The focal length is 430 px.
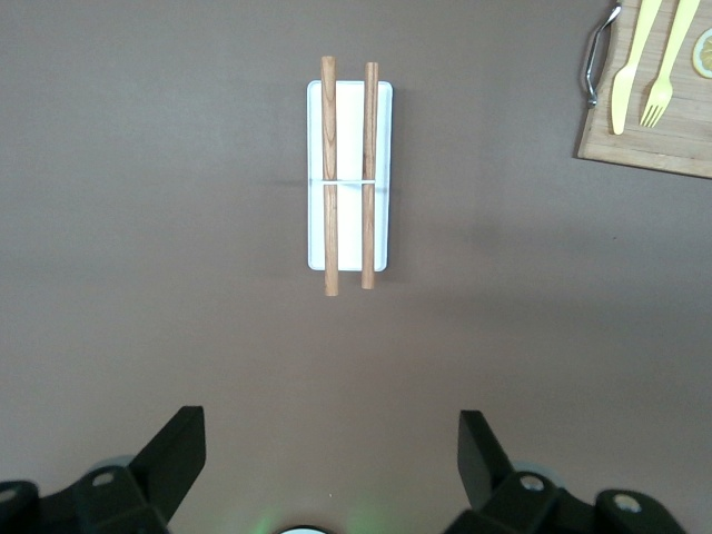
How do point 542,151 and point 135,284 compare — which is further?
point 135,284

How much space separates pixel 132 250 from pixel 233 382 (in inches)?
9.14

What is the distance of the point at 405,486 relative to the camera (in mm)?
670

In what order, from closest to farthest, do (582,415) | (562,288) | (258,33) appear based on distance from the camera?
1. (258,33)
2. (562,288)
3. (582,415)

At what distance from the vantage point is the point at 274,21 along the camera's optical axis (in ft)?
1.716

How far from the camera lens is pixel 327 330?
24.12 inches

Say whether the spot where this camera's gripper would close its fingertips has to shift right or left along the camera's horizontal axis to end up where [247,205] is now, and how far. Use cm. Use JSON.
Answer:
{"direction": "left", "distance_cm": 13.9}

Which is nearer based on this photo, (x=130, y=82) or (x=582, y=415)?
(x=130, y=82)

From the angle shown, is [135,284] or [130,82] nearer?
[130,82]

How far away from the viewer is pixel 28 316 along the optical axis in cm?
61.0

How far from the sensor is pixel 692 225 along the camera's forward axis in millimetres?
575

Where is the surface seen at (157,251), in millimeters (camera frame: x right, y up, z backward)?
(-277, 27, -588)

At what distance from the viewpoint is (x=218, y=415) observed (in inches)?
25.35

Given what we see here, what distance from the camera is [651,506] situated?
0.096 meters

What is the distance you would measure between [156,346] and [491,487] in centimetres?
60.5

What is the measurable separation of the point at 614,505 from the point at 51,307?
710 millimetres

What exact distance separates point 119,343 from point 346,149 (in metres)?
0.425

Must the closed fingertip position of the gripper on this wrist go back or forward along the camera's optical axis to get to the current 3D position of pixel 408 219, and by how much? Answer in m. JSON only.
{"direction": "forward", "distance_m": 0.412}

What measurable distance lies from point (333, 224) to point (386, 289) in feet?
0.563

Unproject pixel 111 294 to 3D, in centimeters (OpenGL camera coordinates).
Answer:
(-34.8, -3.2, -60.2)

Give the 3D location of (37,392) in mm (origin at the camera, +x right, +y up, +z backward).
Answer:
(-480, -179, -636)

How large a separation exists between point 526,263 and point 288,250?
1.068ft

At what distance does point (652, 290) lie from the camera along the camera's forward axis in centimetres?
59.6

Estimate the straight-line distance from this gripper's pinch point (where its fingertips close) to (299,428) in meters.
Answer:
0.520

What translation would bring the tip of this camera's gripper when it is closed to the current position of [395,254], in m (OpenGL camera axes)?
(0.059, 0.086, -0.423)

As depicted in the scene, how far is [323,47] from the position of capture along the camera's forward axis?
1.737 ft

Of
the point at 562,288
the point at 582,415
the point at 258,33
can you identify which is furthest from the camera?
the point at 582,415
